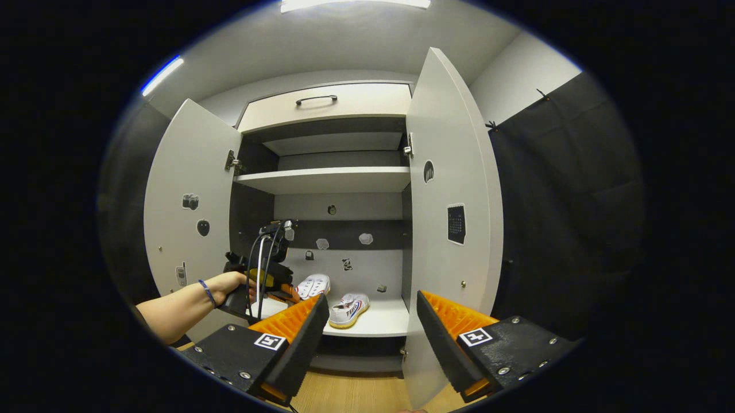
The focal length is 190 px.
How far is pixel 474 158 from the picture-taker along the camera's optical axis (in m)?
0.141

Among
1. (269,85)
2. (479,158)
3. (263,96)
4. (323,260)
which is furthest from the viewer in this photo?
(269,85)

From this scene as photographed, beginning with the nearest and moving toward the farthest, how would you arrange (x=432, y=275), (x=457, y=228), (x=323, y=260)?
(x=457, y=228)
(x=432, y=275)
(x=323, y=260)

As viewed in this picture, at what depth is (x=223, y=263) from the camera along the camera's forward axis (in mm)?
348

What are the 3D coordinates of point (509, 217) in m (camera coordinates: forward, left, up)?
(0.876, -0.855, -0.043)

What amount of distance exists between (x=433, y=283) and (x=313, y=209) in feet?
1.858

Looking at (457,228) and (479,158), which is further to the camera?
(457,228)

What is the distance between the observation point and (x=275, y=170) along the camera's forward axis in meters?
0.680

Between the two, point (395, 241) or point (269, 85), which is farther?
point (269, 85)

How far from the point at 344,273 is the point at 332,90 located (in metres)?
0.736

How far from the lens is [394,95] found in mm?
421

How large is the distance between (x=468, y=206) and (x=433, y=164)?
0.123 metres

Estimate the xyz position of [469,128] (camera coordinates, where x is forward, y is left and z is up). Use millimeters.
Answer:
(139, -96, 89)

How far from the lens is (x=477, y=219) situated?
0.469ft

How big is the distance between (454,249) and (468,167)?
0.340ft

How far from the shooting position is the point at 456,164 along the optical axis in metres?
0.181

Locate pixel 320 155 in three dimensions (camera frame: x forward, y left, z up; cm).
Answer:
(70.3, 19.7, 25.7)

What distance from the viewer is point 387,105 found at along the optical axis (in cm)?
41.6

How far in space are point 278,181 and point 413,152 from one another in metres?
0.377

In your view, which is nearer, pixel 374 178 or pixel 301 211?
pixel 374 178

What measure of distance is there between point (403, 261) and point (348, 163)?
0.472 meters

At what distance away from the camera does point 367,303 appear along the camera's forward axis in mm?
567

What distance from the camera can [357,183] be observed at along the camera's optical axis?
545 mm
